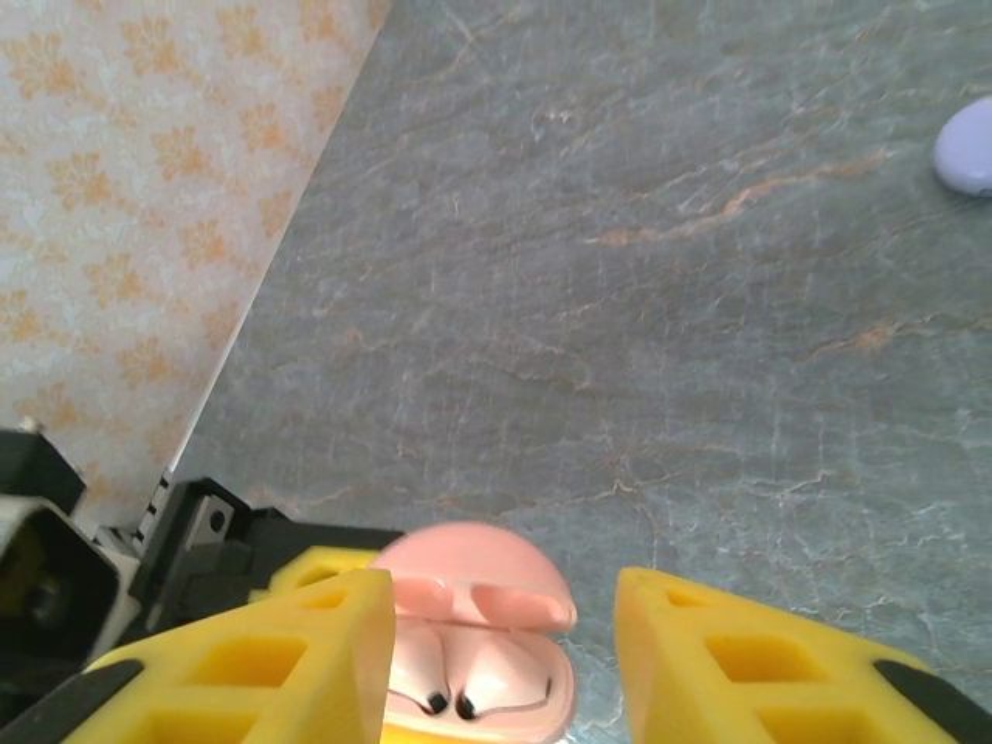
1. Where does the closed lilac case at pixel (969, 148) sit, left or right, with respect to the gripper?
right
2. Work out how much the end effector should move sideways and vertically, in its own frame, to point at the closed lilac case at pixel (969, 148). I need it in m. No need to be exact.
0.22 right, 0.04 up
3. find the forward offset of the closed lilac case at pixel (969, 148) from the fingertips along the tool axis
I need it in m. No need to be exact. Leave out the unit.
0.23
